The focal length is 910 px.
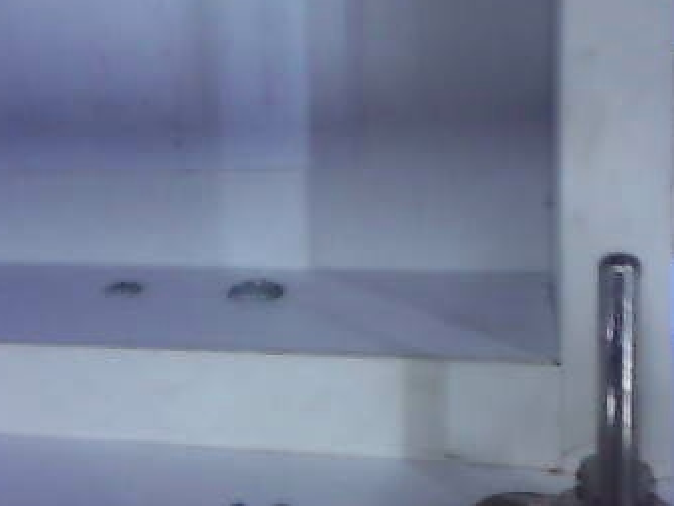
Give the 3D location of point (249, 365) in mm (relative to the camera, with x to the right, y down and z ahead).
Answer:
(-16, 20, 165)

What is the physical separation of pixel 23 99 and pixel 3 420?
7.1cm

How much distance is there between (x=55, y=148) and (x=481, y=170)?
0.316 feet

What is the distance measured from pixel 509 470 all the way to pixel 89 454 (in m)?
0.076

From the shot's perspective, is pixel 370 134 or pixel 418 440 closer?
pixel 418 440

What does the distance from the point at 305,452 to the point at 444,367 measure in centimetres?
3.1

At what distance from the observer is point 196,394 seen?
0.554ft

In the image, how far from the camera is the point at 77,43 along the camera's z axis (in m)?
0.197

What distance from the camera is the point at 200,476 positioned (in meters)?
0.165

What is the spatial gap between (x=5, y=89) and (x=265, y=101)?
0.199 feet

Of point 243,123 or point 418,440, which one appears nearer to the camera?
point 418,440

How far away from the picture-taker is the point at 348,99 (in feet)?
0.624

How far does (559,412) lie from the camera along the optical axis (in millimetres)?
153

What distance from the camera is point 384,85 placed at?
18.8cm

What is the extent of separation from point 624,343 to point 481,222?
0.056m

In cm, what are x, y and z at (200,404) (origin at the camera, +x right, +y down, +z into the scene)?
(-2.5, 2.7, 16.9)

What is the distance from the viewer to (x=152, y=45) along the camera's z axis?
0.637 feet

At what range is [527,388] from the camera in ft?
0.504

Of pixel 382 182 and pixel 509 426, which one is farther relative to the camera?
pixel 382 182

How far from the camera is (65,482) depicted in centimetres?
16.7

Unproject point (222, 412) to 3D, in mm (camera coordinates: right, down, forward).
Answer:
(-21, 29, 169)
